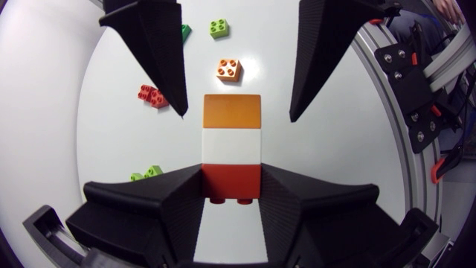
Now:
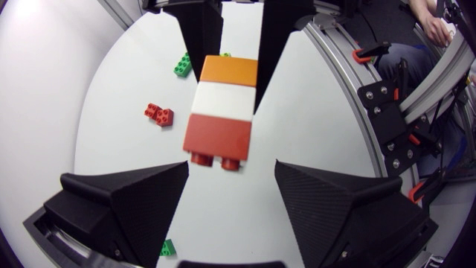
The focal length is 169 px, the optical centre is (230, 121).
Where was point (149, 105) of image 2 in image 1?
[142, 87]
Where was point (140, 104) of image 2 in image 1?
[133, 87]
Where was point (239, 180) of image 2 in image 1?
hidden
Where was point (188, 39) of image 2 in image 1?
moved
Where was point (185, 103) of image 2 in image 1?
hidden
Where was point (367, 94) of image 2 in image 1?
[386, 57]
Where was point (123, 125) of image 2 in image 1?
[119, 112]
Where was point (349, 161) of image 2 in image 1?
[370, 132]
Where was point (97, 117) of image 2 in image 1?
[92, 109]
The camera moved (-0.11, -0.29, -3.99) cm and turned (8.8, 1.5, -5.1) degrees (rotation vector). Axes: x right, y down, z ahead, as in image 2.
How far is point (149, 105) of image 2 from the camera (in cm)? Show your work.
Same point in image 1: (142, 87)
Lens distortion: too large to triangulate
Depth by eye ≈ 35.8 cm
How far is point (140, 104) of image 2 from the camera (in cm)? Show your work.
Same point in image 1: (133, 87)
Lens distortion: too large to triangulate
Depth by eye ≈ 39.8 cm
